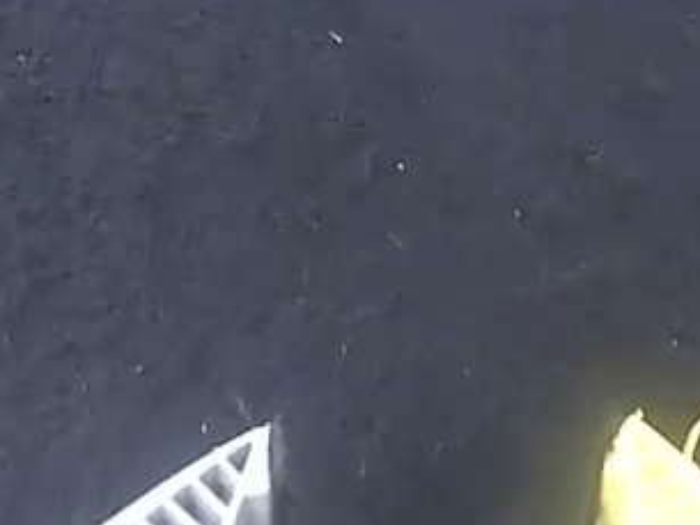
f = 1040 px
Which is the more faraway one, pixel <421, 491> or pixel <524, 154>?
Pixel <524, 154>
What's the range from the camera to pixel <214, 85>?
About 24.7 cm
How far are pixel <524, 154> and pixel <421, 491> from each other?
About 8.9 cm
